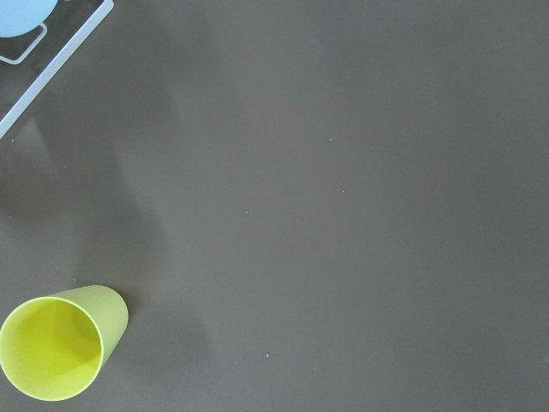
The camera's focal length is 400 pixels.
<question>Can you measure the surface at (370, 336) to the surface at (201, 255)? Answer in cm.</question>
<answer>about 17.3 centimeters</answer>
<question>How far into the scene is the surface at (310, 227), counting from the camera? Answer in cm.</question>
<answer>about 36.6 centimeters</answer>
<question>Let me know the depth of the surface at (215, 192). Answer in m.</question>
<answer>about 0.364 meters</answer>
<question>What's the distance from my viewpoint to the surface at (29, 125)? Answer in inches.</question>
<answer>about 14.1 inches</answer>
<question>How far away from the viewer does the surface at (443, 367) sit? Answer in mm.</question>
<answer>about 373 millimeters</answer>
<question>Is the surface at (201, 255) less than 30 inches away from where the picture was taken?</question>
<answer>yes</answer>
